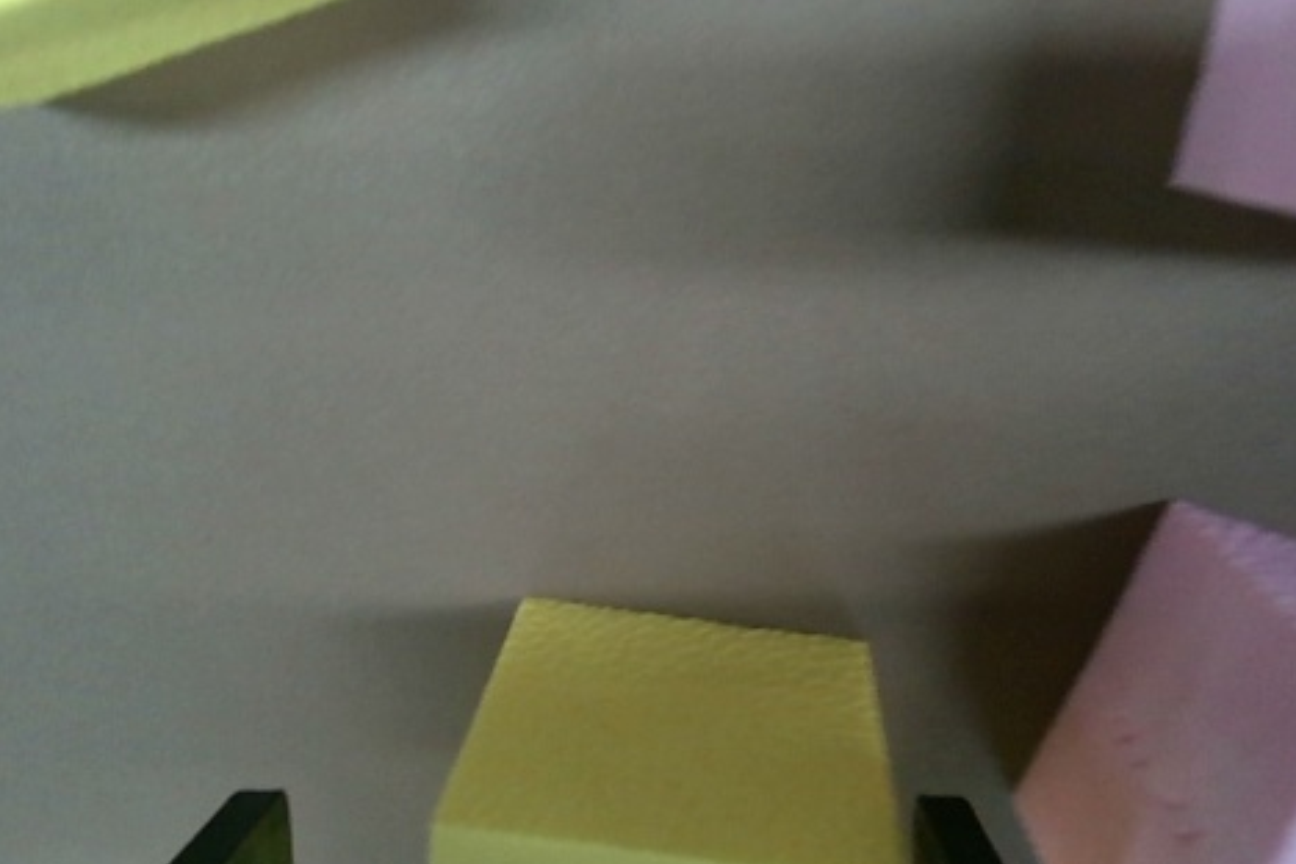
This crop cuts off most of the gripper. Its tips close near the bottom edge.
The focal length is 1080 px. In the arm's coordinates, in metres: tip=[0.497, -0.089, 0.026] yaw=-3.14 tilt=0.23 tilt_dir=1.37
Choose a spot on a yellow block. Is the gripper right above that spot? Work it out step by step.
Yellow block: at (668, 857)
Going straight down, the gripper lands at: (600, 858)
Error right in the image ≈ 0.012 m
Error up in the image ≈ 0.022 m
Image right, in the arm's axes = (cos(yaw), sin(yaw)) = (cos(-3.14), sin(-3.14)) = (-1.000, -0.002)
Image up, in the arm's axes = (-sin(yaw), cos(yaw)) = (0.002, -1.000)
Move = error right × image right + error up × image up = 0.012 × (-1.000, -0.002) + 0.022 × (0.002, -1.000) = (-0.012, -0.022) m
Target = tip + move = (0.497, -0.089) + (-0.012, -0.022) = (0.485, -0.111) m
Distance to move = √((-0.012)² + (-0.022)²) = 0.025 m
Lined up (within 0.02 m)? 0.025 ≥ 0.02, so no
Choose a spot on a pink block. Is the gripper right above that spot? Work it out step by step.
Pink block: at (1283, 785)
Going straight down, the gripper lands at: (600, 858)
Error right in the image ≈ 0.087 m
Error up in the image ≈ 0.029 m
Image right, in the arm's axes = (cos(yaw), sin(yaw)) = (cos(-3.14), sin(-3.14)) = (-1.000, -0.002)
Image up, in the arm's axes = (-sin(yaw), cos(yaw)) = (0.002, -1.000)
Move = error right × image right + error up × image up = 0.087 × (-1.000, -0.002) + 0.029 × (0.002, -1.000) = (-0.087, -0.029) m
Target = tip + move = (0.497, -0.089) + (-0.087, -0.029) = (0.410, -0.118) m
Distance to move = √((-0.087)² + (-0.029)²) = 0.092 m
Lined up (within 0.02 m)? 0.092 ≥ 0.02, so no
